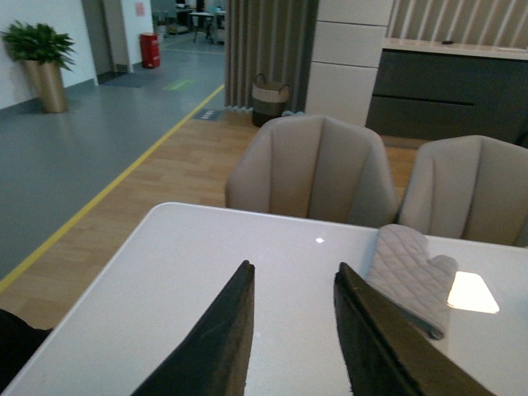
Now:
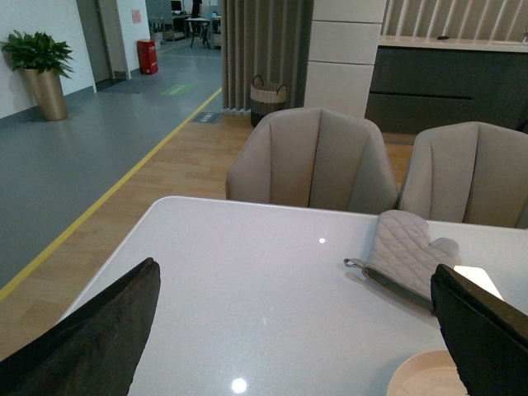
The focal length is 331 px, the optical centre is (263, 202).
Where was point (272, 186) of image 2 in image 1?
[272, 193]
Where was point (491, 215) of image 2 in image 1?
[491, 229]
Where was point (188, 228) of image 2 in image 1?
[186, 237]
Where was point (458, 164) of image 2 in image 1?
[459, 177]
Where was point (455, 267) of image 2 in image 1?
[454, 286]
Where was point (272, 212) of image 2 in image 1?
[271, 222]
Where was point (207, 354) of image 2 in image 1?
hidden
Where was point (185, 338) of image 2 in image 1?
hidden
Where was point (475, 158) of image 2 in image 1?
[477, 172]
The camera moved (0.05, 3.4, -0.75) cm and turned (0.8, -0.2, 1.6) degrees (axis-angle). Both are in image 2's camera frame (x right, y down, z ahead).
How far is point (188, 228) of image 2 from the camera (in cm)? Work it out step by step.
Same point in image 1: (186, 237)
Lens distortion: small
Without the rotation = (186, 237) rotated by (-0.8, 0.2, -1.6) degrees = (188, 244)
Parallax in y = 244 - 228 = 16 px
Pixels from centre = 244 - 202 = 42 px
Depth = (focal length · move down - pixels from centre · move ahead) / parallax = (331 · 3.4 - 42 · (-0.75)) / 16 = (1125.4 - (-31.5)) / 16 = 1156.9 / 16 = 72.3 cm
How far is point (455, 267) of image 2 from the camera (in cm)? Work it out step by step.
Same point in image 1: (454, 286)
Lens distortion: small
Without the rotation = (454, 286) rotated by (-0.8, 0.2, -1.6) degrees = (459, 286)
Parallax in y = 286 - 267 = 19 px
Pixels from centre = 286 - 202 = 84 px
Depth = (focal length · move down - pixels from centre · move ahead) / parallax = (331 · 3.4 - 84 · (-0.75)) / 19 = (1125.4 - (-63)) / 19 = 1188.4 / 19 = 62.5 cm
